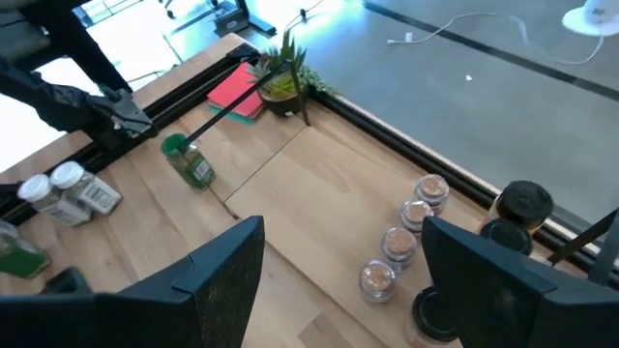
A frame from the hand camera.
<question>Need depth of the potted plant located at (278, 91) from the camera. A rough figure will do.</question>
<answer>0.59 m</answer>
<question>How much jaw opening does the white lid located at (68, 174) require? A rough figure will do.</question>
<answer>0.05 m</answer>
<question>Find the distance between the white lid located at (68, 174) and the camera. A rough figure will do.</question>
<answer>0.50 m</answer>
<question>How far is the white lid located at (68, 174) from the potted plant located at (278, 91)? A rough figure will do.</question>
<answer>0.37 m</answer>
